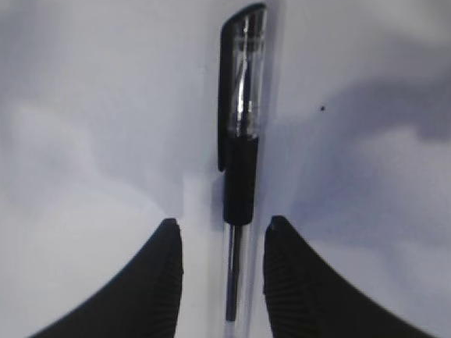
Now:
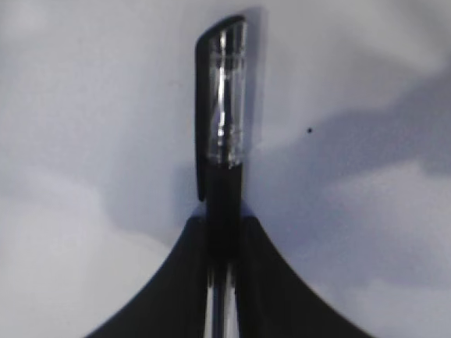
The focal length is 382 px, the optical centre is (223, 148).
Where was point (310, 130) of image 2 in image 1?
[323, 108]
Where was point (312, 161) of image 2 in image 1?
[323, 136]
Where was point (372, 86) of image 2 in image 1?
[378, 68]
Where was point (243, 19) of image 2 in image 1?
[264, 6]
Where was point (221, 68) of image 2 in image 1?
[244, 50]
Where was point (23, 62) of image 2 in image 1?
[71, 45]
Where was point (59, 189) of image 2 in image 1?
[99, 158]
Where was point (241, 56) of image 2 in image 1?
[261, 40]
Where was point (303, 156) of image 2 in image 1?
[315, 131]
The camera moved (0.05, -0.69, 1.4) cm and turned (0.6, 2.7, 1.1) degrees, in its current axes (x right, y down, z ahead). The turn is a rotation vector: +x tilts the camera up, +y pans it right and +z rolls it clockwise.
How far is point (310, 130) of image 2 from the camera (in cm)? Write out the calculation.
Same point in image 1: (323, 108)
Lens distortion: small
With the camera's turn undone = (323, 108) rotated by (-0.6, -2.7, -1.1) degrees = (303, 111)
Shift in y = 111 - 130 = -19 px
Pixels from centre = 111 - 148 = -37 px
Depth = (focal length * move down - pixels from centre * move ahead) / shift = (382 * (-0.69) - (-37) * 1.4) / (-19) = (-263.58 - (-51.8)) / (-19) = -211.78 / (-19) = 11.1 cm
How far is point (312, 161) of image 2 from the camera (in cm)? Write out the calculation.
Same point in image 1: (323, 136)
Lens distortion: small
With the camera's turn undone = (323, 136) rotated by (-0.6, -2.7, -1.1) degrees = (304, 138)
Shift in y = 138 - 161 = -23 px
Pixels from centre = 138 - 148 = -10 px
Depth = (focal length * move down - pixels from centre * move ahead) / shift = (382 * (-0.69) - (-10) * 1.4) / (-23) = (-263.58 - (-14)) / (-23) = -249.58 / (-23) = 10.9 cm
